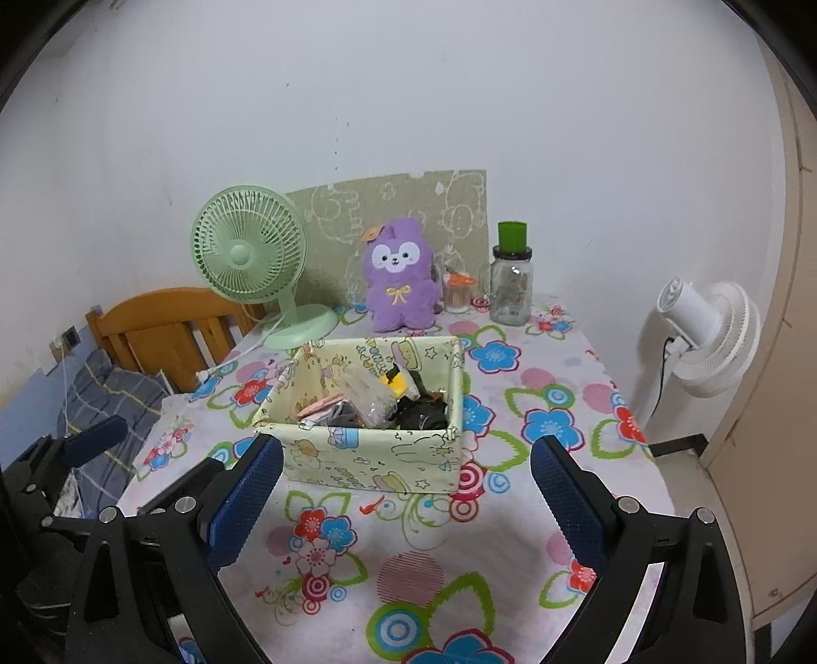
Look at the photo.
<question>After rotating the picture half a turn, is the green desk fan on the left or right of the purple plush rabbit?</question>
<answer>Right.</answer>
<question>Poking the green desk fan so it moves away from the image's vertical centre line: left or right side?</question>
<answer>Right.</answer>
